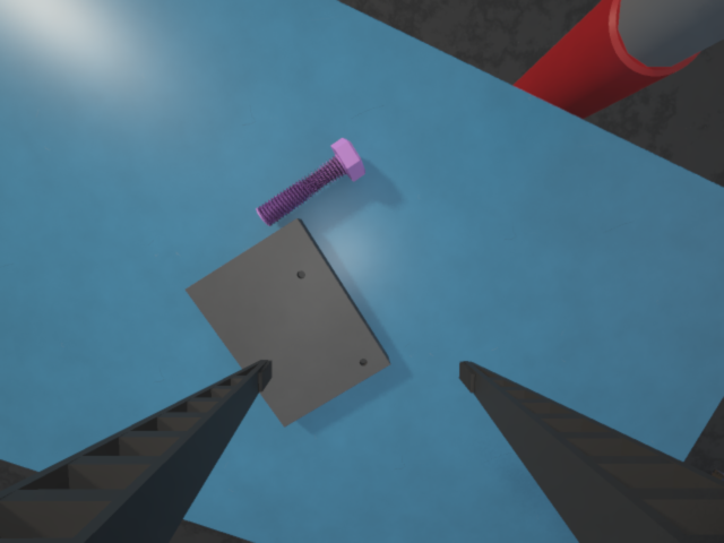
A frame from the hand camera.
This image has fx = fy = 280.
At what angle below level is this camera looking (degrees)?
82
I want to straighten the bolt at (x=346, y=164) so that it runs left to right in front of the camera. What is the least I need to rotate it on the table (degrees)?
33
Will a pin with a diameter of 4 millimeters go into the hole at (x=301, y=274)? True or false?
true
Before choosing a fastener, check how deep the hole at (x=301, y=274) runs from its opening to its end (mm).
7
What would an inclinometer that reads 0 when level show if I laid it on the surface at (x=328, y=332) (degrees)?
0
